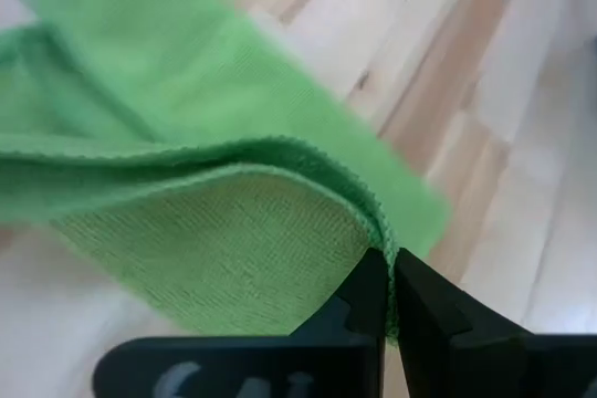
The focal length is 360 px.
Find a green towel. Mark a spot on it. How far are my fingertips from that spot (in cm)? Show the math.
Where the fingertips would meet: pixel (385, 265), depth: about 11.0 cm
Green towel: pixel (202, 173), depth: about 15.1 cm
Forward = object depth - fingertip depth = 15.1 - 11.0 = 4.1 cm
Right of the fingertips: about -7.4 cm
Down from the fingertips: about -3.2 cm
Straight-line distance = sqrt(forward^2 + right^2 + down^2) = sqrt(4.1^2 + (-7.4)^2 + (-3.2)^2) = 9.0 cm
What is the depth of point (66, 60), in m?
0.15
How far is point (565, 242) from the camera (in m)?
0.22
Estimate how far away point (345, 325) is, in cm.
6.1
